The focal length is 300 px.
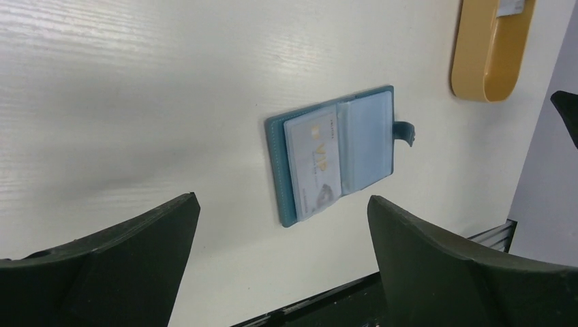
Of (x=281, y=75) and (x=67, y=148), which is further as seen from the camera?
(x=281, y=75)

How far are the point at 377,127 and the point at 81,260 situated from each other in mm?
286

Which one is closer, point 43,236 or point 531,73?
point 43,236

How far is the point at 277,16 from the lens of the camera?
0.740ft

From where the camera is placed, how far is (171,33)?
0.612 ft

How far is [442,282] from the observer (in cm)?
7.5

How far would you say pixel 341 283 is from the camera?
0.363 m

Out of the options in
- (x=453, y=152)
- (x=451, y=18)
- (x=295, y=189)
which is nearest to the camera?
(x=295, y=189)

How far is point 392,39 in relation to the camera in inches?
12.00

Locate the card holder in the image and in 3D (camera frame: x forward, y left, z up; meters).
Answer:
(368,136), at (0.306, -0.078, 0.032)

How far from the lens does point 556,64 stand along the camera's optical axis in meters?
0.601

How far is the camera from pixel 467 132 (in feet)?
1.480

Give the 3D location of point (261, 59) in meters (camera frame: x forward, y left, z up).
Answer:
(0.227, 0.024, 0.083)

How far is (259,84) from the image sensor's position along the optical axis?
231 millimetres

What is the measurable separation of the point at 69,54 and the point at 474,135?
51.2 centimetres

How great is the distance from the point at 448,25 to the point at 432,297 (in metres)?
0.373

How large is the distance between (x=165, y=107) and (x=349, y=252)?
0.262 metres

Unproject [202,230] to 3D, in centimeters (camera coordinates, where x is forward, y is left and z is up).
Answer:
(23.5, 7.3, -5.1)
